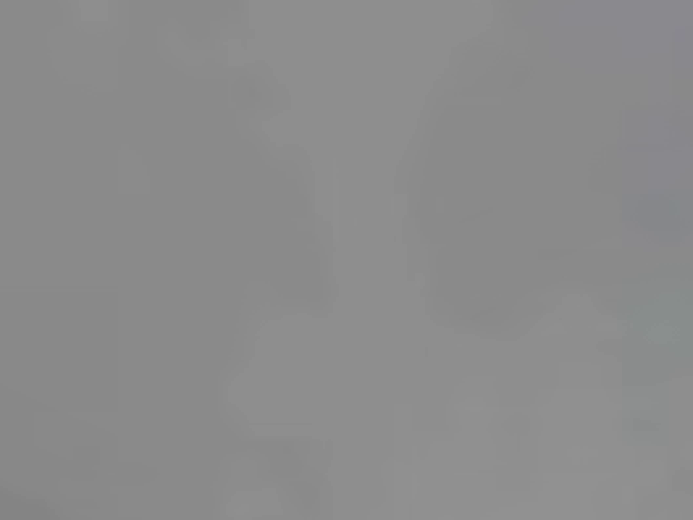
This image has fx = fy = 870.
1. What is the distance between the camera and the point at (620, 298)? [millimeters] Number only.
643
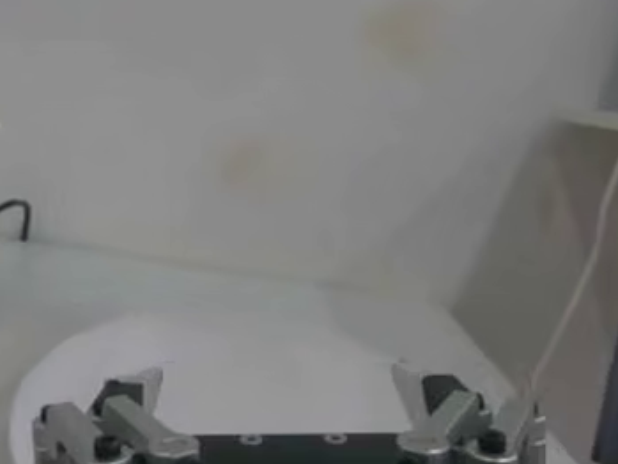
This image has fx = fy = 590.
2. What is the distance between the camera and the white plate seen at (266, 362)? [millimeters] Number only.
496
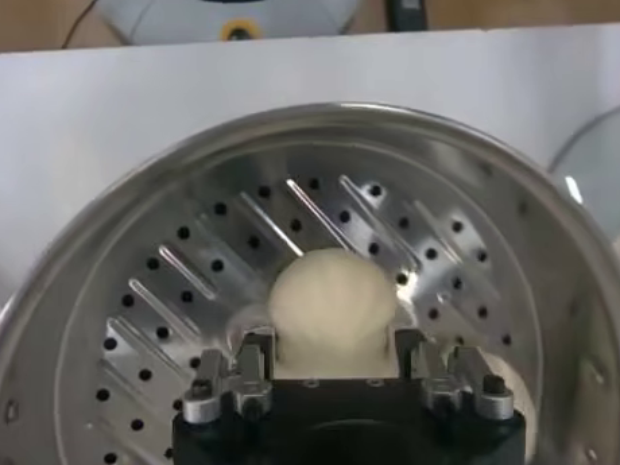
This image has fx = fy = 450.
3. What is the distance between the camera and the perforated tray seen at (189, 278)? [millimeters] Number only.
237
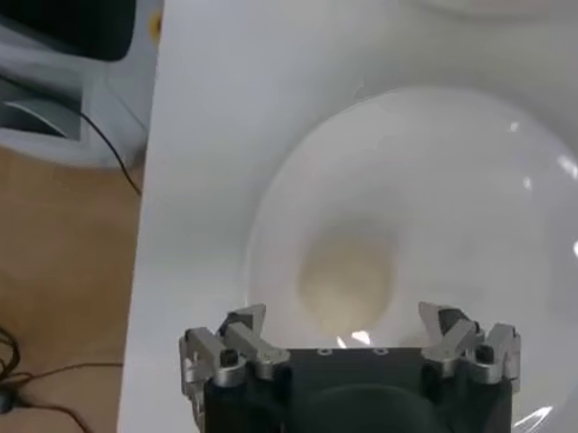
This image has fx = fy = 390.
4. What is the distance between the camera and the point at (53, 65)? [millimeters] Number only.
842
